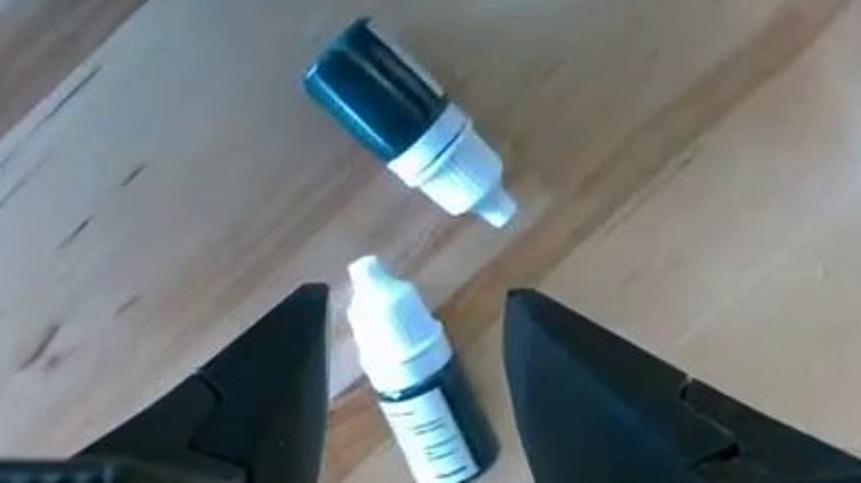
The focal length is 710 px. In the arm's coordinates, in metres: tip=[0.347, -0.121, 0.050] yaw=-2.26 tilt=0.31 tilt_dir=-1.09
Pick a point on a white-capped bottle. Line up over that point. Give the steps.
White-capped bottle: at (407, 390)
Where the gripper would land: (396, 286)
Error right in the picture ≈ 0.002 m
Error up in the picture ≈ -0.022 m
Picture right, in the arm's axes = (cos(yaw), sin(yaw)) = (cos(-2.26), sin(-2.26)) = (-0.636, -0.772)
Picture up, in the arm's axes = (-sin(yaw), cos(yaw)) = (0.772, -0.636)
Move = error right * picture right + error up * picture up = 0.002 * (-0.636, -0.772) + (-0.022) * (0.772, -0.636) = (-0.018, 0.012) m
New position = tip + move = (0.347, -0.121) + (-0.018, 0.012) = (0.329, -0.109) m
Distance to move = sqrt((-0.018)^2 + 0.012^2) = 0.022 m
Lined up to begin with (within 0.02 m)? 0.022 >= 0.02, so no
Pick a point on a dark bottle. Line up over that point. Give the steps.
Dark bottle: at (400, 130)
Where the gripper would land: (396, 286)
Error right in the picture ≈ 0.000 m
Error up in the picture ≈ 0.031 m
Picture right, in the arm's axes = (cos(yaw), sin(yaw)) = (cos(-2.26), sin(-2.26)) = (-0.636, -0.772)
Picture up, in the arm's axes = (-sin(yaw), cos(yaw)) = (0.772, -0.636)
Move = error right * picture right + error up * picture up = 0.000 * (-0.636, -0.772) + 0.031 * (0.772, -0.636) = (0.024, -0.020) m
New position = tip + move = (0.347, -0.121) + (0.024, -0.020) = (0.371, -0.141) m
Distance to move = sqrt(0.024^2 + (-0.020)^2) = 0.031 m
Lined up to begin with (within 0.02 m)? 0.031 >= 0.02, so no
